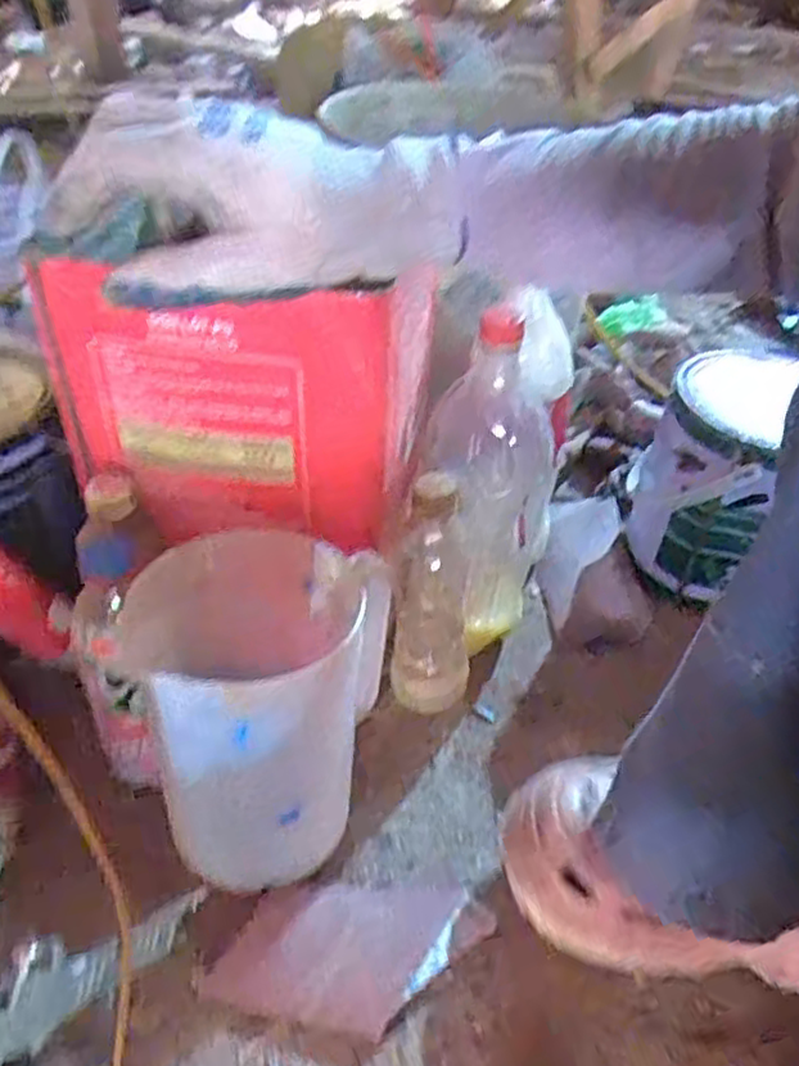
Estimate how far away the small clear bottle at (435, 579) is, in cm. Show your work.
Edge pixels: (430, 472), (429, 715)
Actual size ≈ 18.8 cm
Size in the image = √((430 − 429)² + (715 − 472)²) = 243 px
Focal length ≈ 810 px
Distance = focal length × actual size ÷ size in the image = 810 × 18.8 ÷ 243 = 62.7 cm
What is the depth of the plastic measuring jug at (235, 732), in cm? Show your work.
Edge pixels: (252, 530), (252, 893)
Actual size ≈ 22.9 cm
Size in the image = 893 − 530 = 363 px
Distance = focal length × actual size ÷ size in the image = 810 × 22.9 ÷ 363 = 51.1 cm
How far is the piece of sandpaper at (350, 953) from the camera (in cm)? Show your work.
Edge pixels: (210, 970), (443, 968)
Actual size ≈ 14.3 cm
Size in the image = √((443 − 210)² + (970 − 968)²) = 233 px
Distance = focal length × actual size ÷ size in the image = 810 × 14.3 ÷ 233 = 49.7 cm
